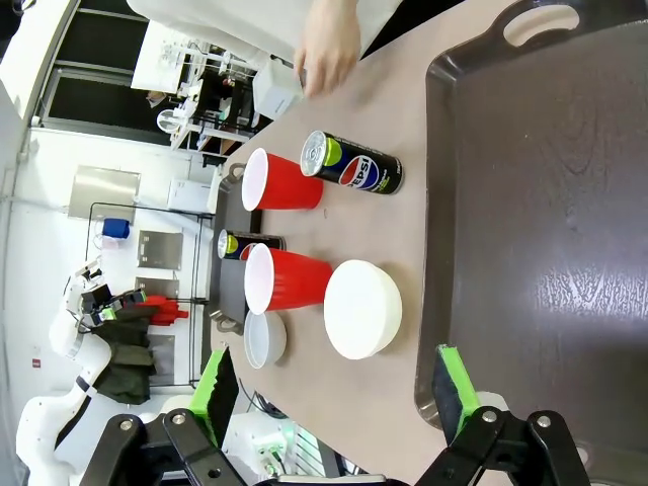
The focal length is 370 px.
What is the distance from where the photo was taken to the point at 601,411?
0.674 feet

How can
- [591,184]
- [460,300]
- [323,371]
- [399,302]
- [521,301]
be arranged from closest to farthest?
[591,184]
[521,301]
[460,300]
[399,302]
[323,371]

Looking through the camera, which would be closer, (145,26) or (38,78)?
(38,78)

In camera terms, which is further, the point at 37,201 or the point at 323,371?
the point at 37,201

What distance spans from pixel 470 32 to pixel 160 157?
16.237 ft

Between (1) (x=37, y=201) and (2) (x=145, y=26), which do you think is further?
(2) (x=145, y=26)

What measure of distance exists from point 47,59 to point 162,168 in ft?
7.841

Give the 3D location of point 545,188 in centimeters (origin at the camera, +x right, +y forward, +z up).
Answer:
(18.1, 26.9, 5.2)

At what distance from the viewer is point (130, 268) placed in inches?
165.92

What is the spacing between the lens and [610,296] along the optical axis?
21.5 cm

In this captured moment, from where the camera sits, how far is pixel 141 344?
404.5 cm

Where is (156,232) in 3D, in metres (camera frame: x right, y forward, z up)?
(-2.245, 4.419, 0.247)

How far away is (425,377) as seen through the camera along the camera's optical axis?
1.127ft

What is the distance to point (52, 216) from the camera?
3741 mm

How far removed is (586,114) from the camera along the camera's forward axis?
23.4 centimetres

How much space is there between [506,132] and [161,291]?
4.749 metres

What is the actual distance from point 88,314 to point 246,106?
2.778 m

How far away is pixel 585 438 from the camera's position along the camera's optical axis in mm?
211

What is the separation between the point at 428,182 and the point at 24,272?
5.036 m

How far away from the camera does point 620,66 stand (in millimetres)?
201

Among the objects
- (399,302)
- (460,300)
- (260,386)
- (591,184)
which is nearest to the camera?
(591,184)

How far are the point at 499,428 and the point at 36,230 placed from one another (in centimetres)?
517.7

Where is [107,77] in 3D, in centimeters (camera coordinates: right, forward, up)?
(-306.3, 403.9, 240.6)
